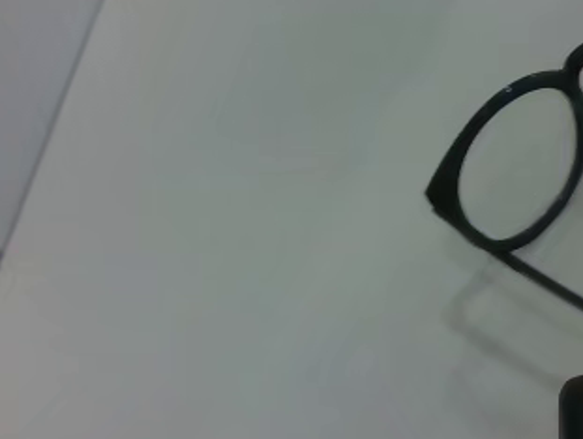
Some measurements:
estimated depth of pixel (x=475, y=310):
384 millimetres
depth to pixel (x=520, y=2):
491 millimetres
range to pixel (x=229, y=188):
510 millimetres
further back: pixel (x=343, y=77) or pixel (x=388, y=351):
pixel (x=343, y=77)
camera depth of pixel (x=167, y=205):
527 millimetres
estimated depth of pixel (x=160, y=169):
551 millimetres
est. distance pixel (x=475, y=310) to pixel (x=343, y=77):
174 millimetres
